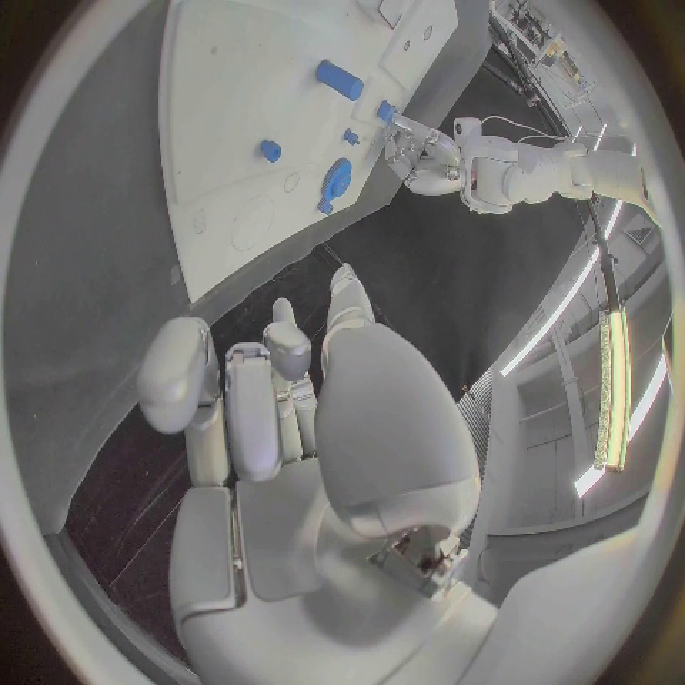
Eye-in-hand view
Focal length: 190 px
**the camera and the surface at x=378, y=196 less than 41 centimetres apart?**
no

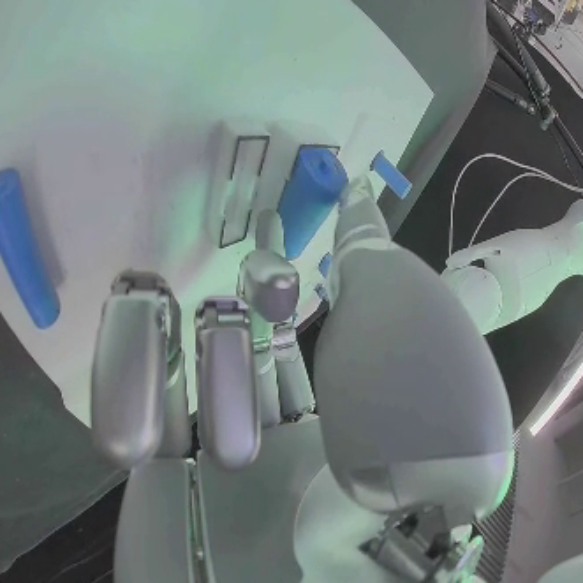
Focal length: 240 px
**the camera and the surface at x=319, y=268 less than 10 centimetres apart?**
no

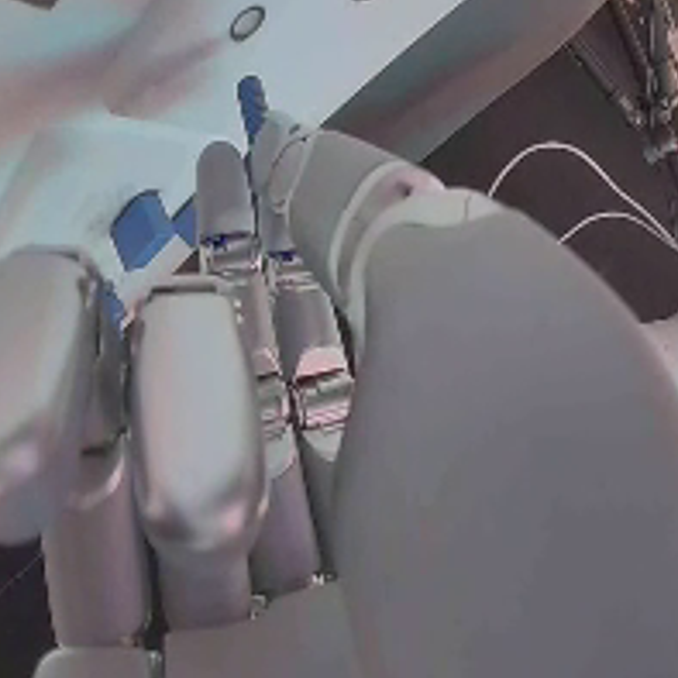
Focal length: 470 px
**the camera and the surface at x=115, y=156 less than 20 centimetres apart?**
yes

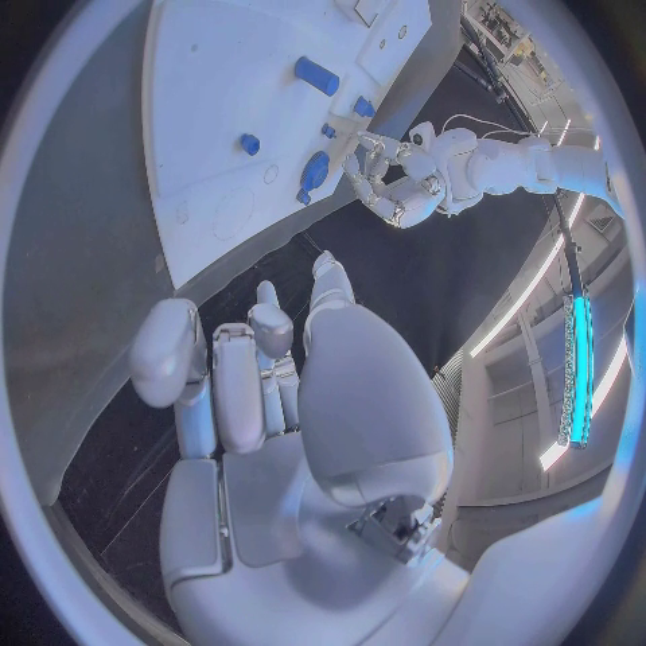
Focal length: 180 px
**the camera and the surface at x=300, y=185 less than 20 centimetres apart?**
no

